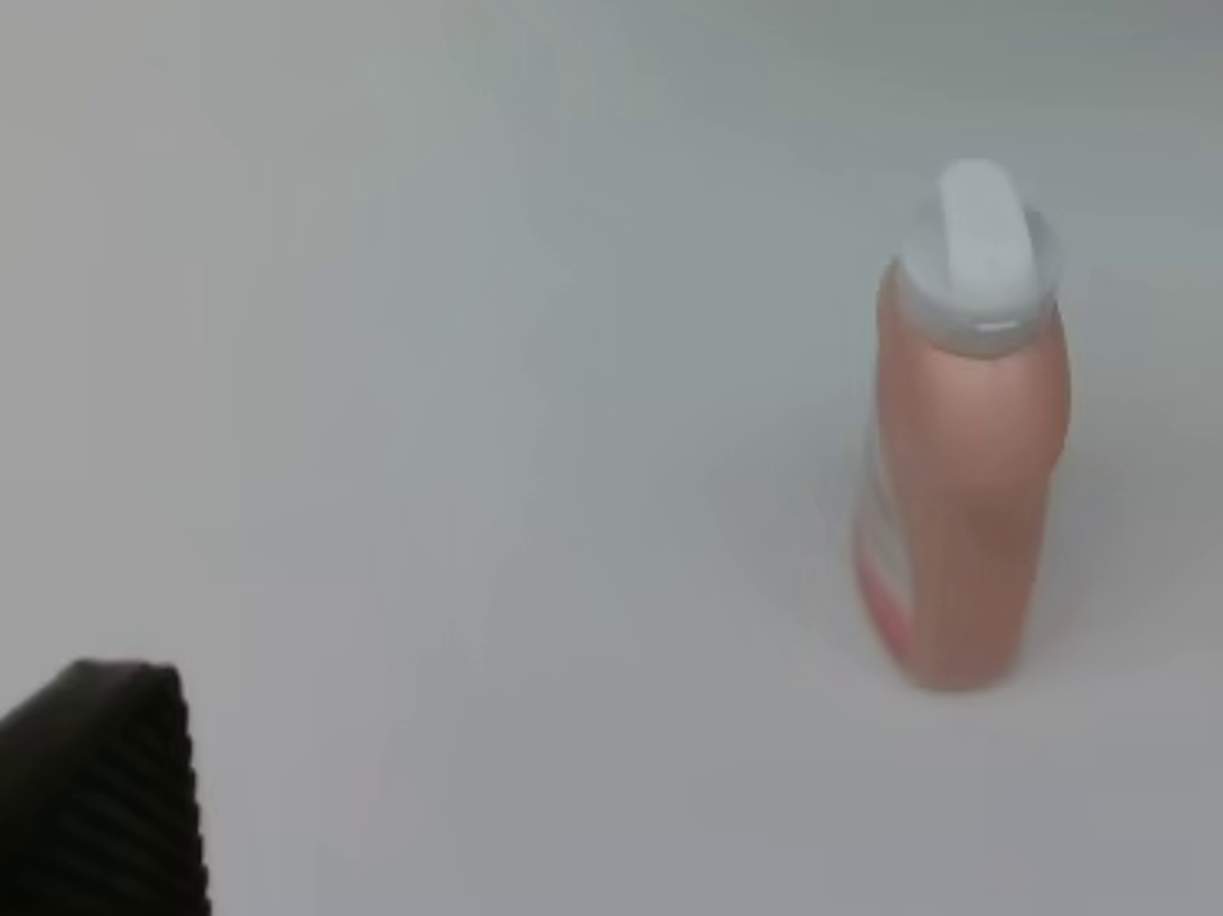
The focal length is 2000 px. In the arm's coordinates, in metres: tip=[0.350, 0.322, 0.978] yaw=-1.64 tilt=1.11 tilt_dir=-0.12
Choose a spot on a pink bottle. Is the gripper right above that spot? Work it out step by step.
Pink bottle: at (966, 441)
Going straight down, the gripper lands: below the picture
Error right in the picture ≈ 0.045 m
Error up in the picture ≈ 0.134 m
Picture right, in the arm's axes = (cos(yaw), sin(yaw)) = (cos(-1.64), sin(-1.64)) = (-0.069, -0.998)
Picture up, in the arm's axes = (-sin(yaw), cos(yaw)) = (0.998, -0.069)
Move = error right · picture right + error up · picture up = 0.045 · (-0.069, -0.998) + 0.134 · (0.998, -0.069) = (0.131, -0.054) m
Target = tip + move = (0.350, 0.322) + (0.131, -0.054) = (0.481, 0.268) m
Distance to move = √(0.131² + (-0.054)²) = 0.142 m
Lined up (within 0.02 m)? 0.142 ≥ 0.02, so no
